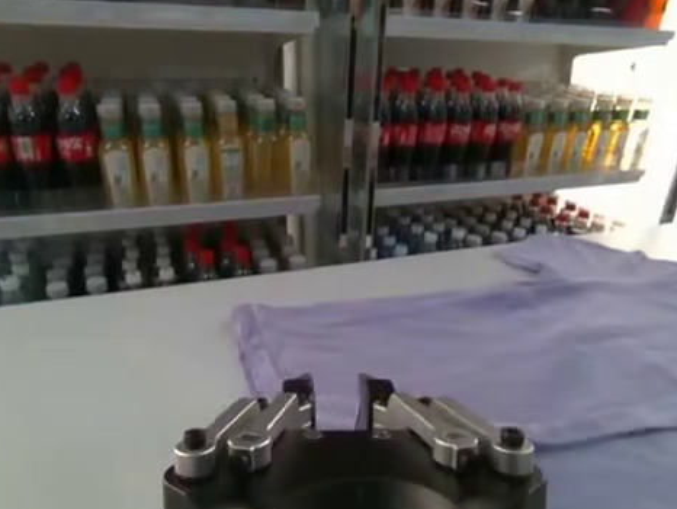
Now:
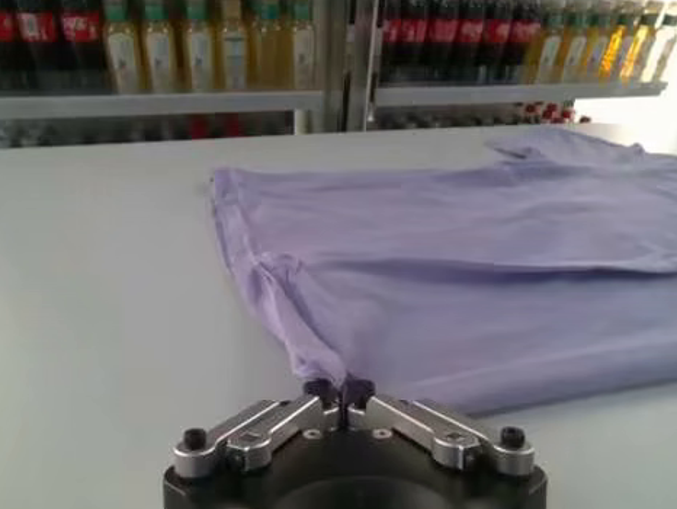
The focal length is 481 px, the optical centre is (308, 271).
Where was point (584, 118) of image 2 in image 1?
[569, 203]
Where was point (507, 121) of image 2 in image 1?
[496, 210]
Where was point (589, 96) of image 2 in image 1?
[573, 186]
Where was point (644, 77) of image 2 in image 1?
[622, 166]
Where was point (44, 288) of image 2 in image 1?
out of view
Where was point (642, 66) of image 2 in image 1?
[620, 156]
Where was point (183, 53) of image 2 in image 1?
[180, 165]
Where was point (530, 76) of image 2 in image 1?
[518, 170]
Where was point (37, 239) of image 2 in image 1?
[45, 445]
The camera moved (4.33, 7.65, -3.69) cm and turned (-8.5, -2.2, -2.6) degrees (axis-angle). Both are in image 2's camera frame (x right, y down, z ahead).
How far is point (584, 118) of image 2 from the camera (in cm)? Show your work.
Same point in image 1: (569, 203)
Lens distortion: small
With the camera's turn undone = (569, 203) rotated by (8.5, 2.2, 2.6) degrees = (607, 139)
Parallax in x = 607 - 584 = 23 px
Pixels from centre = 607 - 308 = 299 px
Depth = (focal length · move right - pixels from centre · move ahead) / parallax = (481 · 4.33 - 299 · (-3.69)) / 23 = (2082.73 - (-1103.31)) / 23 = 3186.04 / 23 = 138.5 cm
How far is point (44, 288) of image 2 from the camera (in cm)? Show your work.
Same point in image 1: out of view, so can't triangulate
Estimated depth ≈ 29.4 cm
